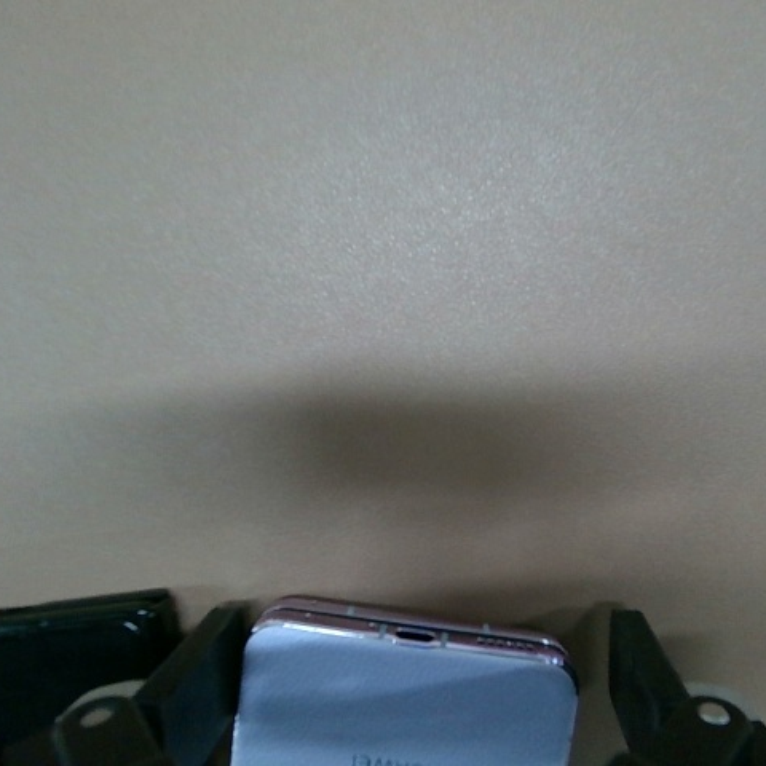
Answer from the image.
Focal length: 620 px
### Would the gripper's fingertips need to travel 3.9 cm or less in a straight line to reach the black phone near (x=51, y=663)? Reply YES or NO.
NO

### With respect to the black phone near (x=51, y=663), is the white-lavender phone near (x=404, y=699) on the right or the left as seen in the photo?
right

